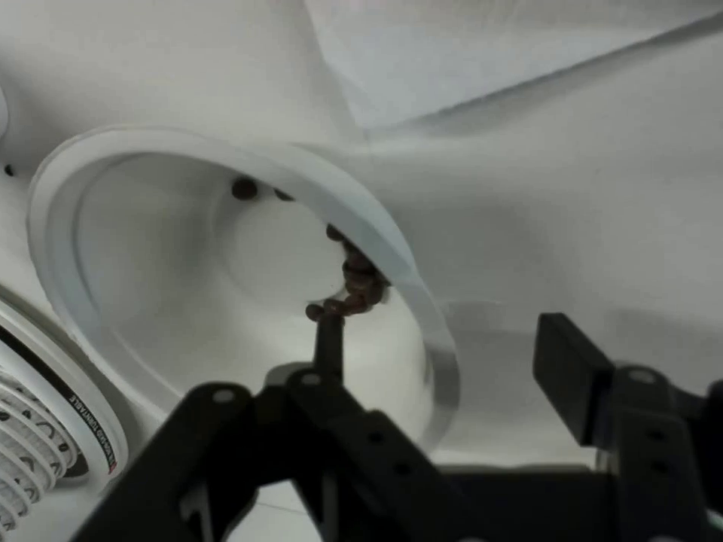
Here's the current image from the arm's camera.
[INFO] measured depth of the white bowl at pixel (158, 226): 21.1 cm
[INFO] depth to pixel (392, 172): 18.7 cm
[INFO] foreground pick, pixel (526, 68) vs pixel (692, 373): Pixel (526, 68)
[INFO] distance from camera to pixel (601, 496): 9.3 cm
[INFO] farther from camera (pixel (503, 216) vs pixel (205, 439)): Pixel (503, 216)
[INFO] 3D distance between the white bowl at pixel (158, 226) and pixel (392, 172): 9.3 cm
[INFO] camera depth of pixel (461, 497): 8.1 cm
